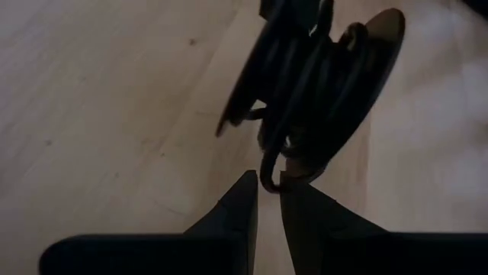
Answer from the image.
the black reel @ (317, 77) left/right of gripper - Right.
